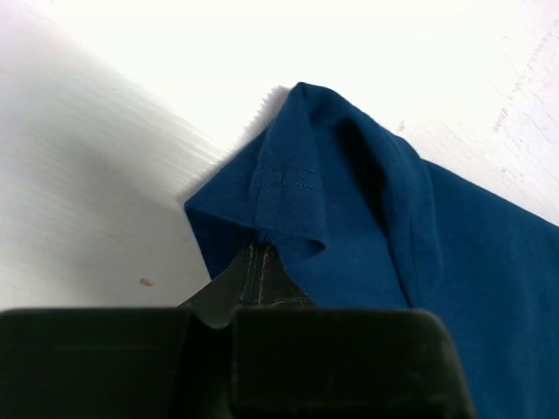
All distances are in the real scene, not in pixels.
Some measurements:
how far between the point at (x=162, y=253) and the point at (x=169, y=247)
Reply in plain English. Just about 0.4 cm.
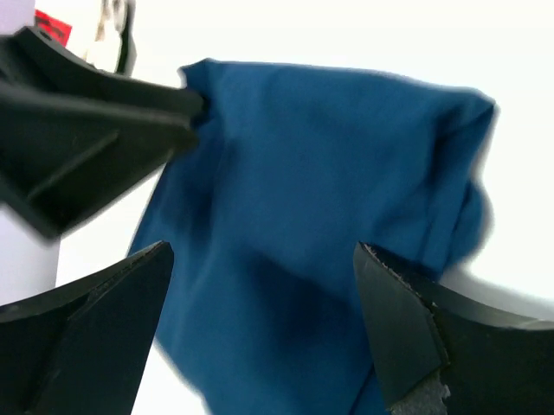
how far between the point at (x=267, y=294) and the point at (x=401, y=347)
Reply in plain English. Just about 9.8 cm.
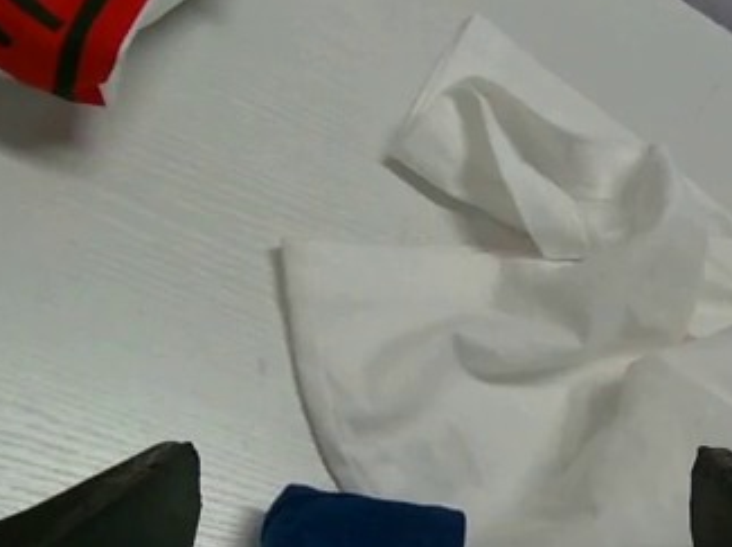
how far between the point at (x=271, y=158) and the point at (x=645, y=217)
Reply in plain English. Just about 16.7 cm.
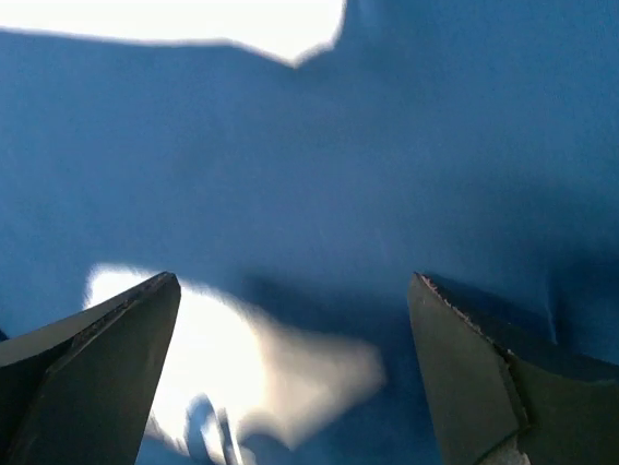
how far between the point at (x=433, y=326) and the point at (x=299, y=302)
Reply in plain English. Just about 6.7 cm.
